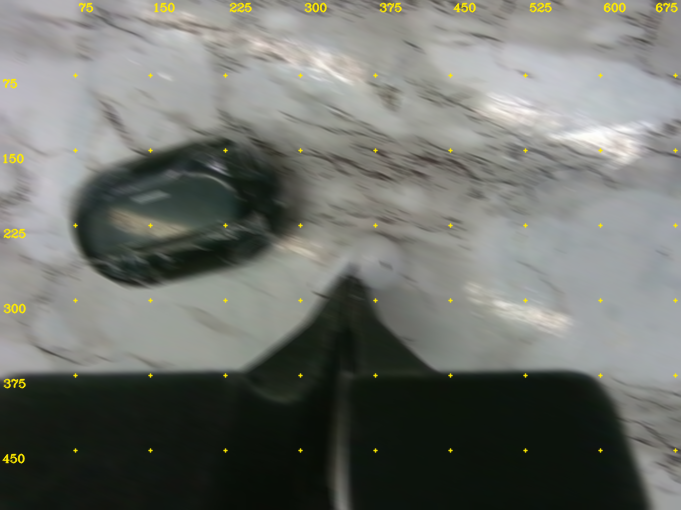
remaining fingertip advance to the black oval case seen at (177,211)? 0.6 cm.
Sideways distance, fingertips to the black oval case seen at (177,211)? 4.8 cm left.
